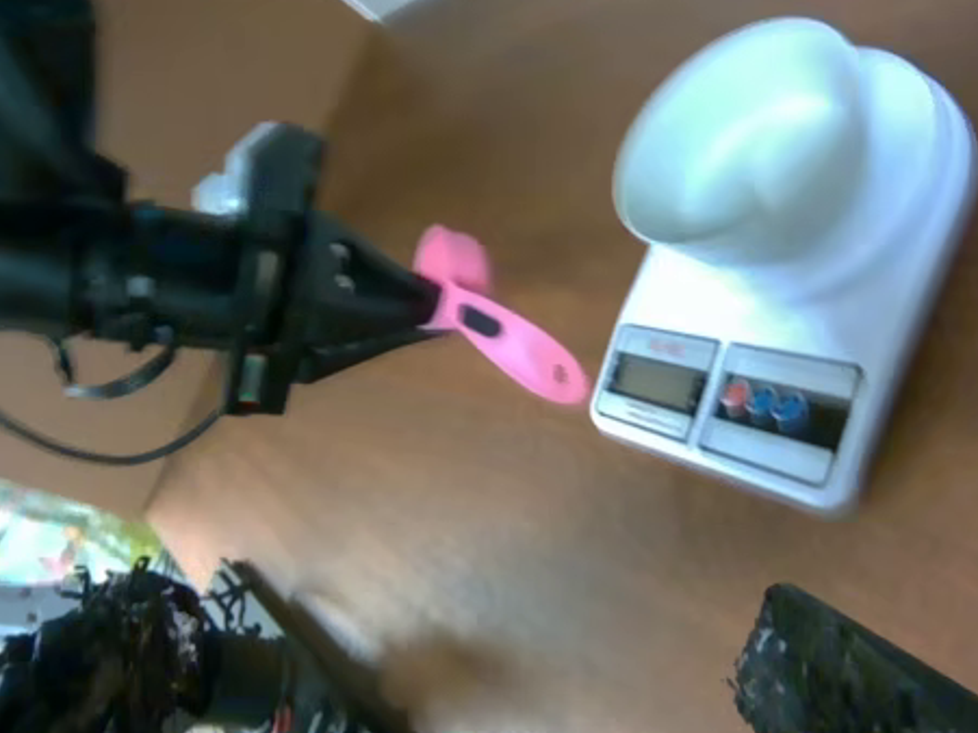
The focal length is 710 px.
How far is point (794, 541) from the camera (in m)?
0.314
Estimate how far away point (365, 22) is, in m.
1.084
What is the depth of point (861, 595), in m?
0.285
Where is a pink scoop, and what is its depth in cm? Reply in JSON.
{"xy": [504, 335], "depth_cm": 25.6}
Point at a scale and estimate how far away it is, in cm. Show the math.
Pixel: (764, 339)
Edge pixels: (619, 192), (926, 313)
Size in the image = √((926 - 619)² + (313 - 192)²) = 330 px
Real size ≈ 15.0 cm
Distance = focal length × real size / size in the image = 710 × 15.0 / 330 = 32.3 cm
